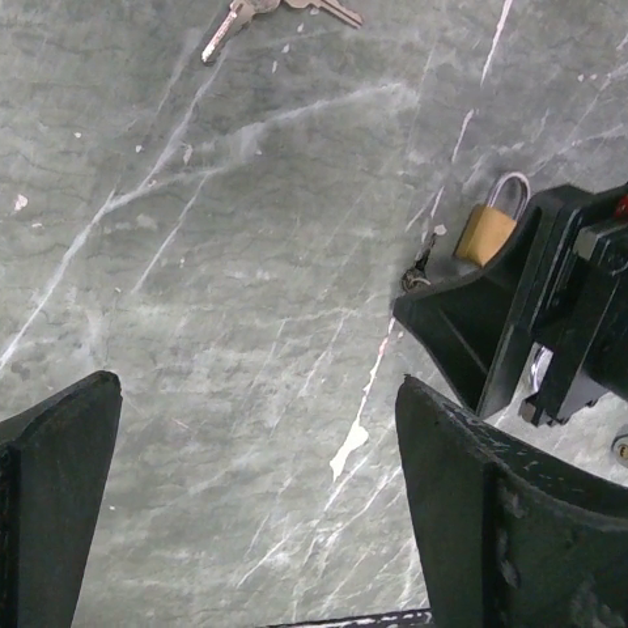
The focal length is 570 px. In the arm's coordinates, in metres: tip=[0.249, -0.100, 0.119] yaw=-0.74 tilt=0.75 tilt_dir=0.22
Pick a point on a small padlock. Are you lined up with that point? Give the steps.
Small padlock: at (491, 225)
Spot straight below the gripper: (145, 289)
Gap right in the image ≈ 0.185 m
Gap up in the image ≈ 0.020 m
Image right, in the arm's axes = (cos(yaw), sin(yaw)) = (cos(-0.74), sin(-0.74)) = (0.738, -0.674)
Image up, in the arm's axes = (-sin(yaw), cos(yaw)) = (0.674, 0.738)
Move = gap right × image right + gap up × image up = 0.185 × (0.738, -0.674) + 0.020 × (0.674, 0.738) = (0.150, -0.110) m
New position = tip + move = (0.249, -0.100) + (0.150, -0.110) = (0.399, -0.210) m
Length of the move = √(0.150² + (-0.110)²) = 0.186 m
Lined up (within 0.02 m)? 0.186 ≥ 0.02, so no
